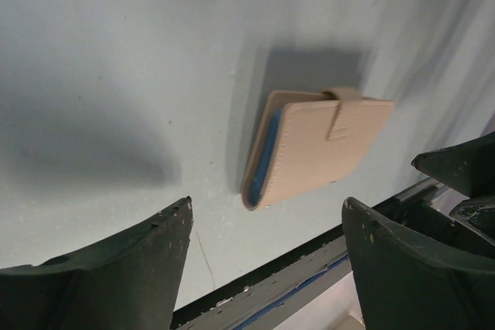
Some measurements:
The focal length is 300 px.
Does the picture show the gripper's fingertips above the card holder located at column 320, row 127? no
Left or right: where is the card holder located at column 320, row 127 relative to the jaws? right
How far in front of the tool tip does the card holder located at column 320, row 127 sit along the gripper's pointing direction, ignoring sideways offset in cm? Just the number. 4.6
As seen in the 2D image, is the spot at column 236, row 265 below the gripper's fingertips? yes
